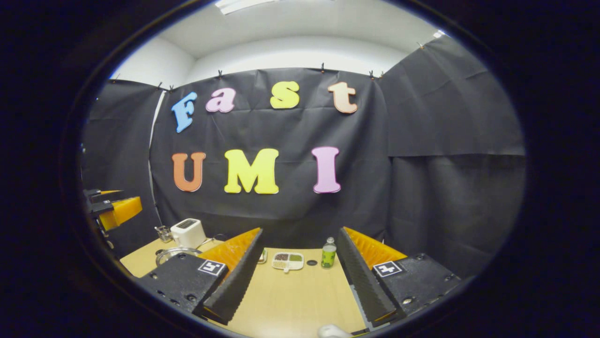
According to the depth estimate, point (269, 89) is 93.3 centimeters from the camera.
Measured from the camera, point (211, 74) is 90.2 centimeters away.
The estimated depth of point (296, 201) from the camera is 92.3 centimeters.
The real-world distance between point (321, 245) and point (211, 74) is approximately 187.6 centimeters.
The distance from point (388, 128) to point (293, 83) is 78.5 centimeters.
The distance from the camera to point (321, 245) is 94.2 centimeters.
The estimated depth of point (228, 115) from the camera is 90.8 centimeters.
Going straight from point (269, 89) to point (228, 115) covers 36.9 centimeters.
